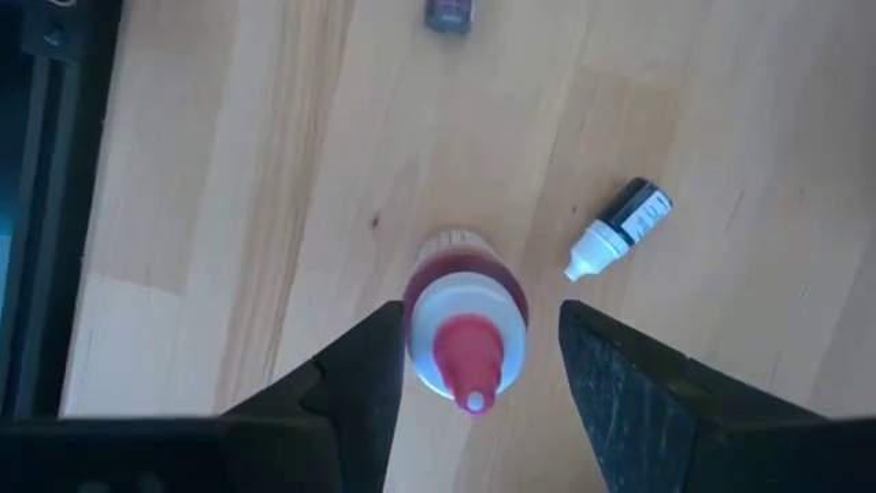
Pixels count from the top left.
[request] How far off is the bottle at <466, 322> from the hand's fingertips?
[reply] about 1.5 cm
